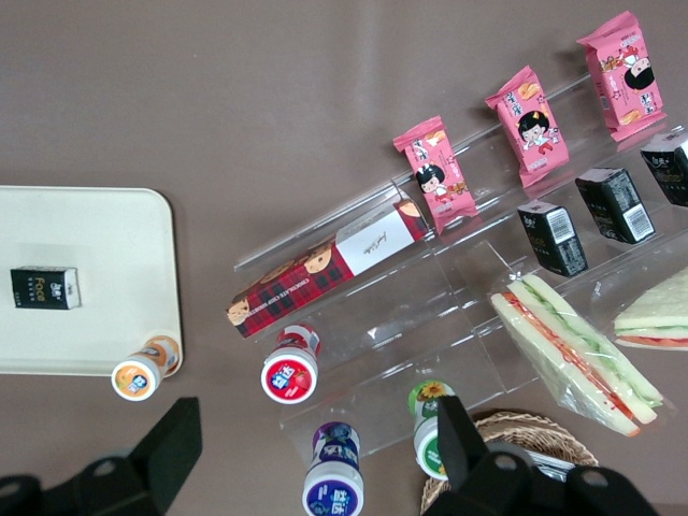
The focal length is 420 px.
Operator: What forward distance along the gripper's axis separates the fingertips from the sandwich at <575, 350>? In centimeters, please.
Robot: around 19 centimeters
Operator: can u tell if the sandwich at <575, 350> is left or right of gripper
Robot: right
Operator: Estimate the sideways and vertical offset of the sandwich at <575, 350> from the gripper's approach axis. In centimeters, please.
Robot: 20 centimeters right, then 5 centimeters down
